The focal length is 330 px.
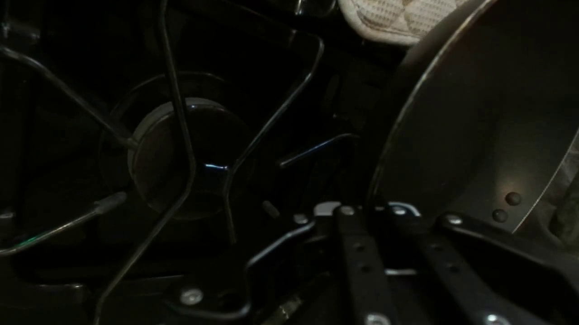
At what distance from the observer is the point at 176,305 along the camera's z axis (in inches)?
3.21

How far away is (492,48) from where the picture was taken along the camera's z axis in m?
0.168

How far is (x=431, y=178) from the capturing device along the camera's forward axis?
0.201 metres

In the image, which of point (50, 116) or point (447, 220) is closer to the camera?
point (447, 220)

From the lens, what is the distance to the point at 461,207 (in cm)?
21.3

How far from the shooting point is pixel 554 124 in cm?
19.5

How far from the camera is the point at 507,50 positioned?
0.170m

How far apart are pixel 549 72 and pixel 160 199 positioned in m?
0.249

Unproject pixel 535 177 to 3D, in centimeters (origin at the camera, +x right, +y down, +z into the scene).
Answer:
(15.0, 0.9, 20.5)

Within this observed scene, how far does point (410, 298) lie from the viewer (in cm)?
8.7

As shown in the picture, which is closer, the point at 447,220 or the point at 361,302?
the point at 361,302

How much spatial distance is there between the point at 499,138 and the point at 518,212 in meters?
0.049

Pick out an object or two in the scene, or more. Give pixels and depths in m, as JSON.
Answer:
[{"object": "pan", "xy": [470, 130], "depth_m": 0.195}]

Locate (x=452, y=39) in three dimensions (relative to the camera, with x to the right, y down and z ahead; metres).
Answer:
(0.058, -0.045, 0.120)

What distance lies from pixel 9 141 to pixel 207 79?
12.0 centimetres

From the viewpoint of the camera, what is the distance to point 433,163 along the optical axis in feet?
0.645

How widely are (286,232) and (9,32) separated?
0.166 meters

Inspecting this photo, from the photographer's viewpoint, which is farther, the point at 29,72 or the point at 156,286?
the point at 156,286
